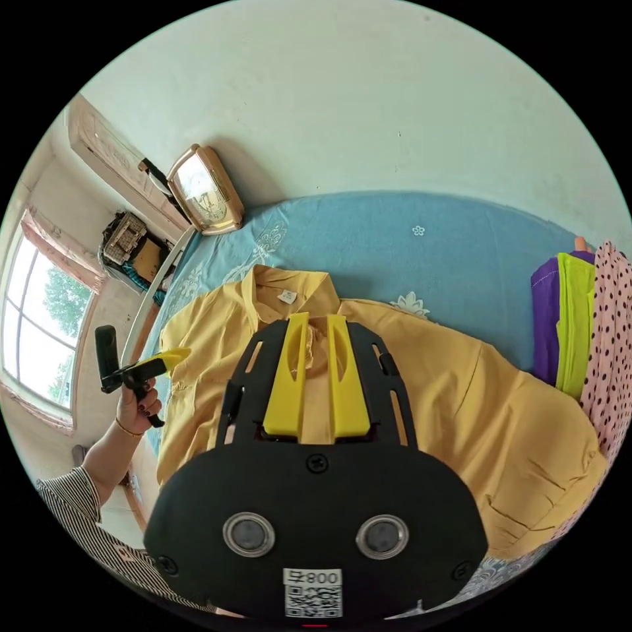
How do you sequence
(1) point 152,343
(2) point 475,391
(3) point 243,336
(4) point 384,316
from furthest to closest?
1. (1) point 152,343
2. (3) point 243,336
3. (4) point 384,316
4. (2) point 475,391

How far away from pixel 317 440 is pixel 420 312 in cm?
25.3

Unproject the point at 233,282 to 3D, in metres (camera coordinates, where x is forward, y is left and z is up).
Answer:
(0.489, 0.234, 0.097)

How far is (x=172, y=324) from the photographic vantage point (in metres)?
0.566

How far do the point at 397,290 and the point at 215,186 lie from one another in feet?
2.274

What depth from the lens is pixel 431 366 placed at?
21.6cm

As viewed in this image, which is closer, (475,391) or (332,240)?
(475,391)

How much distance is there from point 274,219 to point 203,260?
0.381 m

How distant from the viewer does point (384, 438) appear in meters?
0.054

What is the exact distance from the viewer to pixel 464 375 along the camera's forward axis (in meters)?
0.187

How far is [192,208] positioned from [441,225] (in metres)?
0.975

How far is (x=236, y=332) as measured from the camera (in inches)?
16.15

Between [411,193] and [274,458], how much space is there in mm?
524

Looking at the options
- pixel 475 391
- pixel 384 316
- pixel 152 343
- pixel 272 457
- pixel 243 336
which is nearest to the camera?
pixel 272 457

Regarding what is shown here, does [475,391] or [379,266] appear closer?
[475,391]

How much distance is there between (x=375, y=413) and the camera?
0.062m

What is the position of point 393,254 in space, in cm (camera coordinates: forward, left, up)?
(32.0, -14.6, 11.7)

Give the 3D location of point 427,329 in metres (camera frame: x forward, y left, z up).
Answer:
(0.232, -0.156, -0.018)

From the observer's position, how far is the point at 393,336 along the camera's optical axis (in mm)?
250

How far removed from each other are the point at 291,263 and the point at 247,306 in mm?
145

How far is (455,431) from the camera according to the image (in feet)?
0.545

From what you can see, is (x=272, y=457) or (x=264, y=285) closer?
(x=272, y=457)

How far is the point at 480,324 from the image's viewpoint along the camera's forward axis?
210mm
